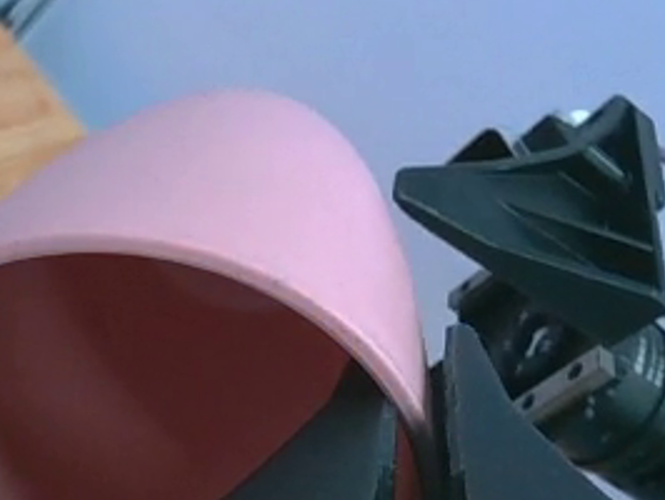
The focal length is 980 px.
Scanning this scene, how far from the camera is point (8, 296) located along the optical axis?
0.506 ft

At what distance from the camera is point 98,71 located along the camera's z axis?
2.887 feet

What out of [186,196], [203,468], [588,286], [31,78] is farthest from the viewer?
[31,78]

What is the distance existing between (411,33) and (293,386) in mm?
622

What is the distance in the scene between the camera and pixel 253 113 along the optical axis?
155 millimetres

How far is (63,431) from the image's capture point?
0.520 ft

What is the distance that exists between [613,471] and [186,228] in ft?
0.855

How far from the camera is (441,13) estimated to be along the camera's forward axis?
746 mm

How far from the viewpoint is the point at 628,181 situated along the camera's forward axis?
29.4 centimetres

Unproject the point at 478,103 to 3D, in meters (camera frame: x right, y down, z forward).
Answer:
(0.114, -0.114, 0.749)

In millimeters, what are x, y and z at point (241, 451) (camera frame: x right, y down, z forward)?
(-15, 34, 168)

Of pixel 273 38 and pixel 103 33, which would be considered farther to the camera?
pixel 103 33

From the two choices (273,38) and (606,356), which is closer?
(606,356)

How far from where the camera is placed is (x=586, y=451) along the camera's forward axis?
0.321m

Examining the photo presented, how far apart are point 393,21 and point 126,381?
632 mm

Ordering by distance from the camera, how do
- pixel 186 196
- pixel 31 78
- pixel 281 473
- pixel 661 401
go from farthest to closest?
1. pixel 31 78
2. pixel 661 401
3. pixel 186 196
4. pixel 281 473

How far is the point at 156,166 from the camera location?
0.122 m

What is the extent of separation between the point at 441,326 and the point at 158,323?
63.9 centimetres

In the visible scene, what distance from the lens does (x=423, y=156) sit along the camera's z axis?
2.549 feet

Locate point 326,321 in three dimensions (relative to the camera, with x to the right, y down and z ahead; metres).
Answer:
(0.000, 0.008, 0.105)

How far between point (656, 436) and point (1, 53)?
0.663 metres

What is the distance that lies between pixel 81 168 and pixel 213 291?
61 mm

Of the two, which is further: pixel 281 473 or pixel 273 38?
pixel 273 38
